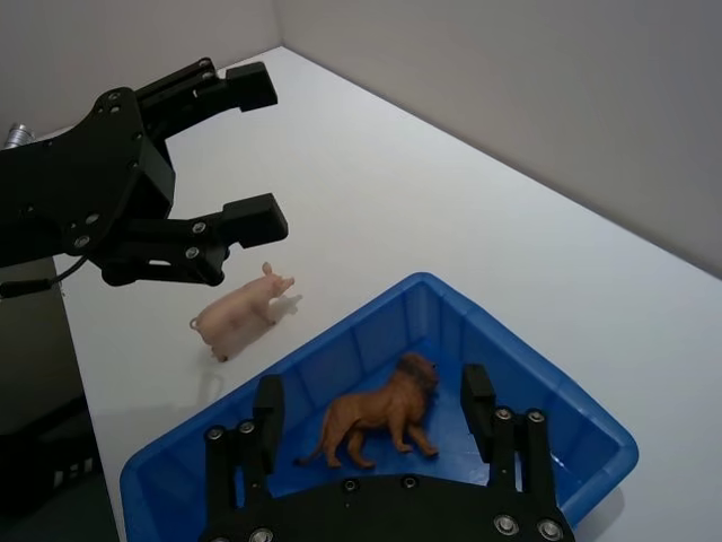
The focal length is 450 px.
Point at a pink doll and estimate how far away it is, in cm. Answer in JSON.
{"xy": [243, 317], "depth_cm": 37.9}
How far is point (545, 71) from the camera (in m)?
0.439
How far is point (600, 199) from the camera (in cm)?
45.6
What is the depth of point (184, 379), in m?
0.385
